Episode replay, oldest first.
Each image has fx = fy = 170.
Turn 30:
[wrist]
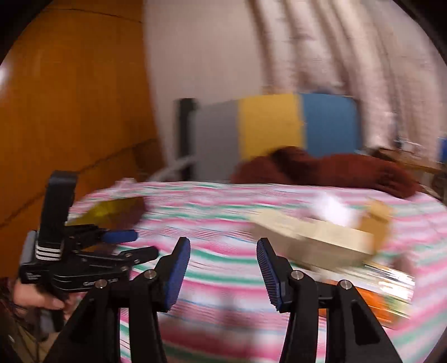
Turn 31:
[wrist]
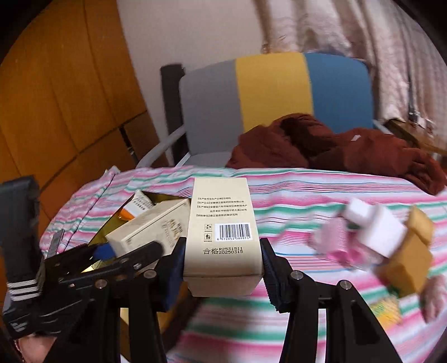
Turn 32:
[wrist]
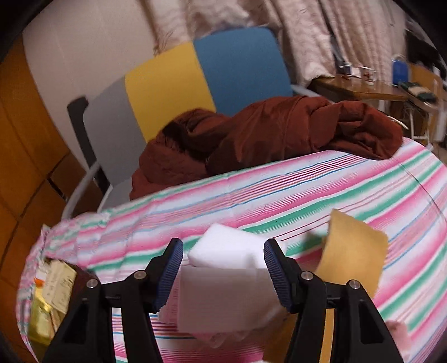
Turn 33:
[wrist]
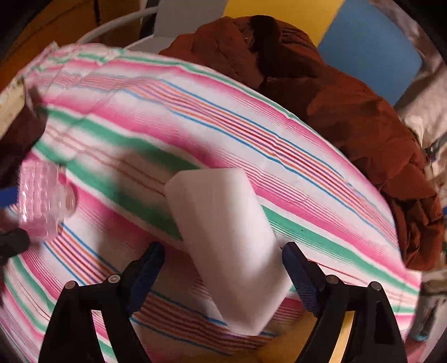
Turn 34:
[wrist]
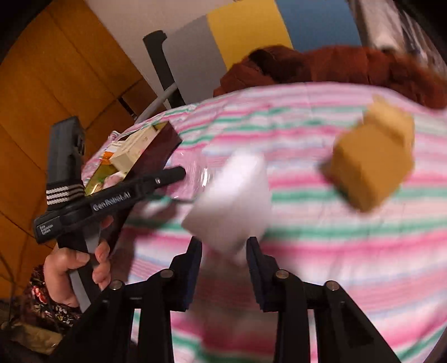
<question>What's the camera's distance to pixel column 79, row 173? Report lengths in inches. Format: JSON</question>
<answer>{"answer_in": 5.6}</answer>
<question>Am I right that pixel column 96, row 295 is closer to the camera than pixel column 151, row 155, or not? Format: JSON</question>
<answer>{"answer": true}</answer>
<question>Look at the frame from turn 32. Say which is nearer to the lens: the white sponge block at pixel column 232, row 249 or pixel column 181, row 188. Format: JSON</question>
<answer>{"answer": "white sponge block at pixel column 232, row 249"}</answer>
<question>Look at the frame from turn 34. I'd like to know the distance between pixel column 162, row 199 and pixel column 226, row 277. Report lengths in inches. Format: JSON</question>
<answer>{"answer_in": 6.2}</answer>
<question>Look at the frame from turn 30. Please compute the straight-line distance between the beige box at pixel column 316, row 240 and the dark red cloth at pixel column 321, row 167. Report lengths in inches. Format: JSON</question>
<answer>{"answer_in": 17.5}</answer>
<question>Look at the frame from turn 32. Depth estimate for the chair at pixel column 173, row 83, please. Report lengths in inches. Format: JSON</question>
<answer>{"answer_in": 24.6}</answer>
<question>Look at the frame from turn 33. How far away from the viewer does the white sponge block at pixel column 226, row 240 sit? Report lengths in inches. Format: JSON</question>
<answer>{"answer_in": 4.0}</answer>
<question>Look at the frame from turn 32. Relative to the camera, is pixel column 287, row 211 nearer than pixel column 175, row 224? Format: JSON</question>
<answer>{"answer": true}</answer>
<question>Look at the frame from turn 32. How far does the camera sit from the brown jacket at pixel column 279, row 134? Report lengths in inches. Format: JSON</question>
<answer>{"answer_in": 12.0}</answer>
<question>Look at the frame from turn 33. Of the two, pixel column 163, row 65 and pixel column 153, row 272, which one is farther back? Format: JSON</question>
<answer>{"answer": "pixel column 163, row 65"}</answer>
